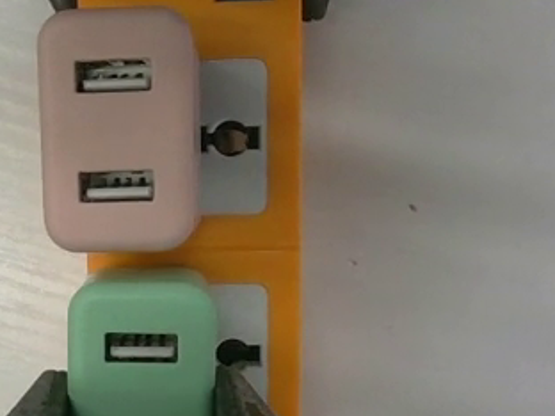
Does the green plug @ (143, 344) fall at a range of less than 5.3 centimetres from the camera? no
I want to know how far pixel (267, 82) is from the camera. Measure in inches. Roughly 6.8 inches.
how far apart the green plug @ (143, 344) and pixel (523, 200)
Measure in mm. About 123 millimetres.
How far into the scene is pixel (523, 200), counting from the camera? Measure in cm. Roughly 21.3 centimetres.
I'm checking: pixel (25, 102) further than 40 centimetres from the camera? no
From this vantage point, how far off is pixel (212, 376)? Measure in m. The depth is 0.128 metres.
